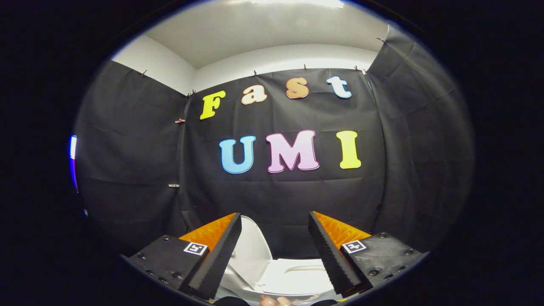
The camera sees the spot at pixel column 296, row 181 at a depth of 932 mm.
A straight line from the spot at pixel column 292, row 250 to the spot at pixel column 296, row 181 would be 656 mm long.
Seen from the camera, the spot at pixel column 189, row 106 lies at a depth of 1358 mm.
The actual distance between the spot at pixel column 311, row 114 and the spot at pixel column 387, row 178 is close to 861 mm.
